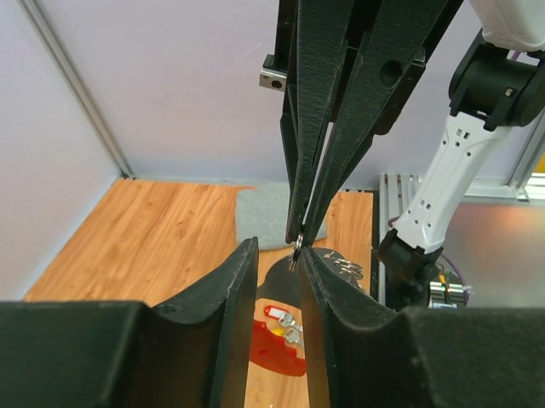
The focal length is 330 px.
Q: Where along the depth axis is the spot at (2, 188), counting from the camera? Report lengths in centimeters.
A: 65.5 cm
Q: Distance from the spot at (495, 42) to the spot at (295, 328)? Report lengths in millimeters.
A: 492 mm
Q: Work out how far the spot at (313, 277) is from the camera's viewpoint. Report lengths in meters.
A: 0.100 m
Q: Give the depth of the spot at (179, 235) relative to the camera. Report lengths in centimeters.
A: 76.8 cm
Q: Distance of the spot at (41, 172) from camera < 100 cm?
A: Yes
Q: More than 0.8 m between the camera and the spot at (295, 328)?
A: No
